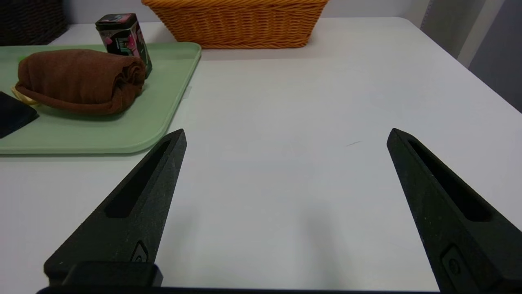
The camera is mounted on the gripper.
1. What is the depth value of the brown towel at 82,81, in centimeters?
It's about 27.9 cm away.
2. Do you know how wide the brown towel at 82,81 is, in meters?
Something like 0.071 m.
